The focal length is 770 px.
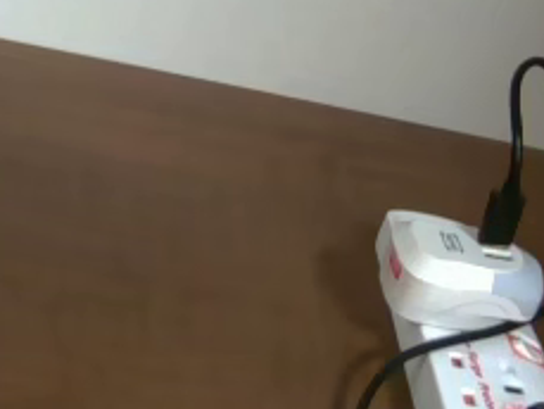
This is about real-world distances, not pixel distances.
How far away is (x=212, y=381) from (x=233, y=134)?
246 millimetres

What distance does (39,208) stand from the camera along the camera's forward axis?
1.369 ft

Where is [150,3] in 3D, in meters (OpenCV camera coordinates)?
(-0.094, -0.156, 0.584)

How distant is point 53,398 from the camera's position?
0.312 metres

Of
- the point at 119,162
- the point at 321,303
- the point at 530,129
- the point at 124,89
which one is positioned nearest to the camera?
the point at 321,303

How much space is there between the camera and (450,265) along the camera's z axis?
0.370 metres

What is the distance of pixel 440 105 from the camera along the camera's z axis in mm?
646

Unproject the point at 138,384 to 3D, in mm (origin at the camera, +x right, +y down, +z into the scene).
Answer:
(-58, 77, 332)

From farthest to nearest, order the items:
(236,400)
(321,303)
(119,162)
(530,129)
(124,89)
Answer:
(530,129) → (124,89) → (119,162) → (321,303) → (236,400)

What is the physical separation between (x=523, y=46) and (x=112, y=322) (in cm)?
41.4

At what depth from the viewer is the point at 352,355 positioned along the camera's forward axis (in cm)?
38.9

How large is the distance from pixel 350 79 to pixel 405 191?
0.410ft

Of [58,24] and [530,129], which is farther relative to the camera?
[530,129]

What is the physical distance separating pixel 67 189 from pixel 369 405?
20.5 cm

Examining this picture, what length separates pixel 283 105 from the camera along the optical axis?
2.028ft

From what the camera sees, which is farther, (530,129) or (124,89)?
(530,129)

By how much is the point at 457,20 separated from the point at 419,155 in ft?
0.355

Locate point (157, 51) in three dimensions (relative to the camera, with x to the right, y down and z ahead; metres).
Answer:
(-0.092, -0.123, 0.606)

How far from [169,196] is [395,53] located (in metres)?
0.249

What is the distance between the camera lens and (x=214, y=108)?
0.583 meters

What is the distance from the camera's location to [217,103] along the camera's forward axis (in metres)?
0.592

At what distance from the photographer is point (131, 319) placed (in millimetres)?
365

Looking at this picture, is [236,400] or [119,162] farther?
[119,162]
